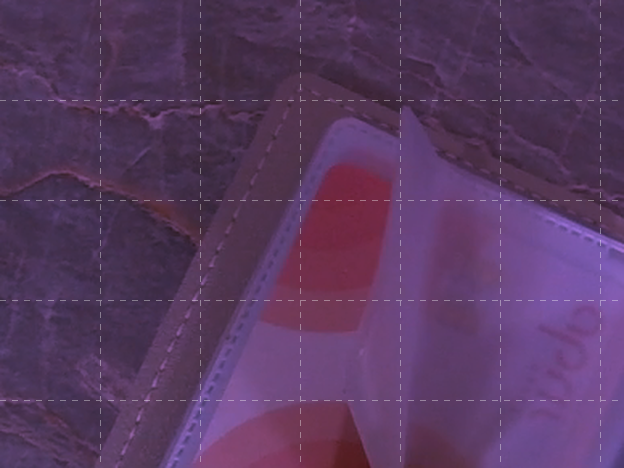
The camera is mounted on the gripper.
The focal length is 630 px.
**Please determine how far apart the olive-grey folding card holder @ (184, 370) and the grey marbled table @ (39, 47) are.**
They're about 0.067 meters apart.

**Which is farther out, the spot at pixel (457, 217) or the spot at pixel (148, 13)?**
The spot at pixel (148, 13) is more distant.

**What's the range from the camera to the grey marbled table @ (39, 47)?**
Approximately 0.127 meters.

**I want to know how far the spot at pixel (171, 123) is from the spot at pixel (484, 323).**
About 0.066 meters, straight-line.

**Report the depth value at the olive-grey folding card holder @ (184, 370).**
About 0.110 meters from the camera.

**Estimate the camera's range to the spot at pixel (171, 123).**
0.118 meters.

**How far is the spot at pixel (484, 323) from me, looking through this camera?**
Somewhere near 0.097 meters.

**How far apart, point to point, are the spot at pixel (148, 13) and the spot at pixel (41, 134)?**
Around 0.030 meters.

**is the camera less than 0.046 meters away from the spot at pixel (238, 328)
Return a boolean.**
False

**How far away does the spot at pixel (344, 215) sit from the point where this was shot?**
Estimated at 0.106 meters.

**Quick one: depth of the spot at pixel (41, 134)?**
I'd estimate 0.124 meters.

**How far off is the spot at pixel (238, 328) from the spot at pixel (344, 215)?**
I'd say 0.026 meters.

